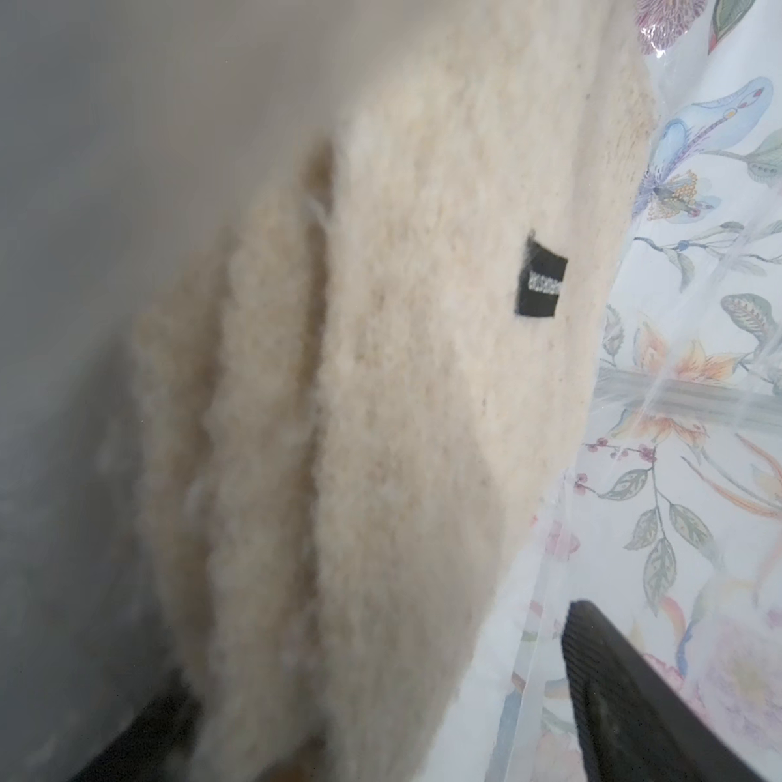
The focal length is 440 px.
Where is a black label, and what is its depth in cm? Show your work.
Pixel: (541, 283)
Endpoints: (533, 317), (548, 249)
Span in pixels = sqrt((548 - 533)^2 + (317 - 249)^2) = 70 px
True span ≈ 2.2 cm
Distance = focal length * true span / span in pixels = 440 * 2.2 / 70 = 13.8 cm
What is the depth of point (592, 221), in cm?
19.0
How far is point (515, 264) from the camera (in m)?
0.130
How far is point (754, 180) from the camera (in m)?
0.449
